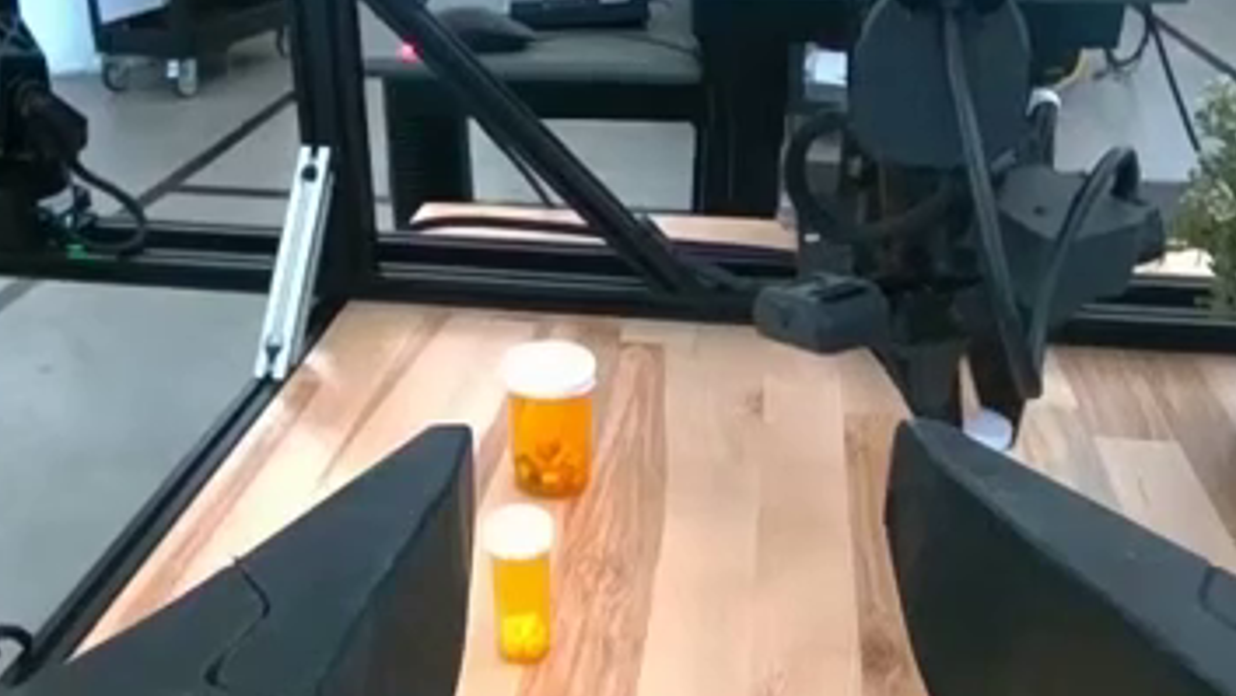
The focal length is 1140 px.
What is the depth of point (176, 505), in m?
0.553
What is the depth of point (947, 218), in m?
0.415
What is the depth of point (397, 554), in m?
0.080
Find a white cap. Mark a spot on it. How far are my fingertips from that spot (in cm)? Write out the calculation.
Where the fingertips would meet: pixel (684, 472), depth: about 10.9 cm
White cap: pixel (544, 365), depth: about 54.8 cm
Forward = object depth - fingertip depth = 54.8 - 10.9 = 43.9 cm
Right of the fingertips: about -2.5 cm
Down from the fingertips: about 2.3 cm
Distance = sqrt(forward^2 + right^2 + down^2) = sqrt(43.9^2 + (-2.5)^2 + 2.3^2) = 44.0 cm
